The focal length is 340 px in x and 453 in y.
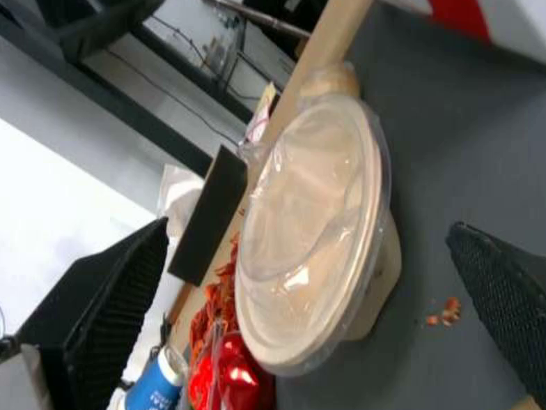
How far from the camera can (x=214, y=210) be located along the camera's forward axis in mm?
713

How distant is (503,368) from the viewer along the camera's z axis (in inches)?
5.66

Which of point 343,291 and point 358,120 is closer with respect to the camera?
point 343,291

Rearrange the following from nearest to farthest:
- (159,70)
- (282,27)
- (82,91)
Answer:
(82,91) < (159,70) < (282,27)

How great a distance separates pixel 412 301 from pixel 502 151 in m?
0.080

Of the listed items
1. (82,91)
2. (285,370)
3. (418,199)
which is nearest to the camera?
(285,370)

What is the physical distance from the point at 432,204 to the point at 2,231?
0.979 meters

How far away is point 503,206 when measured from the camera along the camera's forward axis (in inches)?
6.72

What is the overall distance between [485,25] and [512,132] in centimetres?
4.7

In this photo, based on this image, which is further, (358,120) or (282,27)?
(282,27)

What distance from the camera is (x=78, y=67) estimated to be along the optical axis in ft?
2.588

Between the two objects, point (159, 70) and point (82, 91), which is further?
point (159, 70)

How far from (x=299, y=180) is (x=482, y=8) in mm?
136

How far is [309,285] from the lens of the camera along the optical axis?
0.616ft

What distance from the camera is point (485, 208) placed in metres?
0.180

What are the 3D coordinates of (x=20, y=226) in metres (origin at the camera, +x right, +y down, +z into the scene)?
(-0.617, 0.039, 0.821)

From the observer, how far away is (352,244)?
16.5 centimetres

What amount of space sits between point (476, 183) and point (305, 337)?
11.8 cm

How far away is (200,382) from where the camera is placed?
41.7 centimetres

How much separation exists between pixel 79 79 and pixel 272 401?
0.775 meters

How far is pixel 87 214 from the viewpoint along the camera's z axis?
81.9 cm

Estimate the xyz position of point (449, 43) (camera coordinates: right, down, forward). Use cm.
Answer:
(13.6, -9.4, 26.0)

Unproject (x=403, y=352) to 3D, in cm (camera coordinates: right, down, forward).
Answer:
(7.6, 6.5, 19.5)
